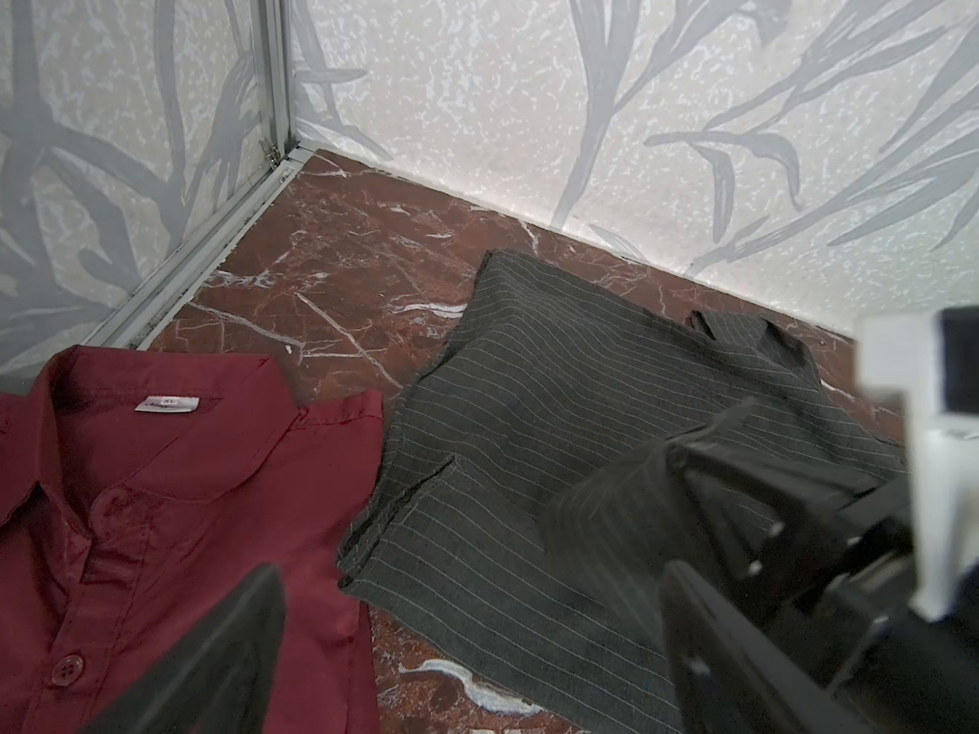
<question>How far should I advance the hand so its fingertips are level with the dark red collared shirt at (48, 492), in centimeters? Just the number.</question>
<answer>11.3</answer>
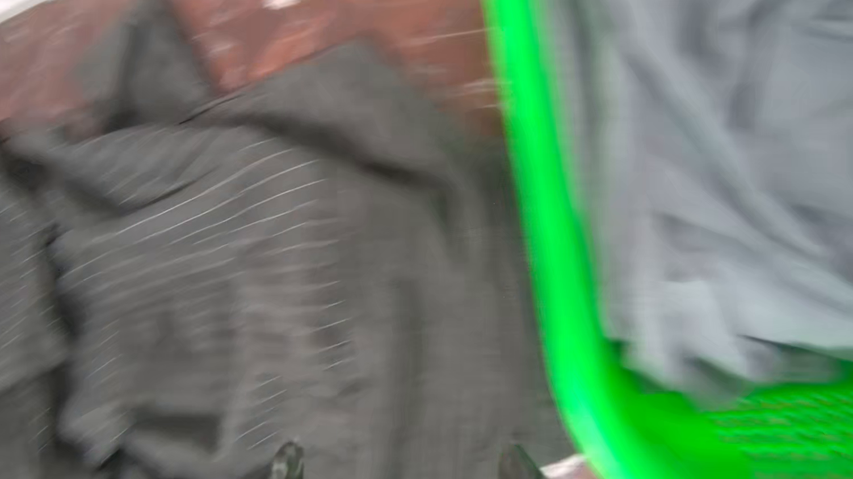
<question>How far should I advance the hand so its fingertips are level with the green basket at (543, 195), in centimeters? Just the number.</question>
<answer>7.4</answer>
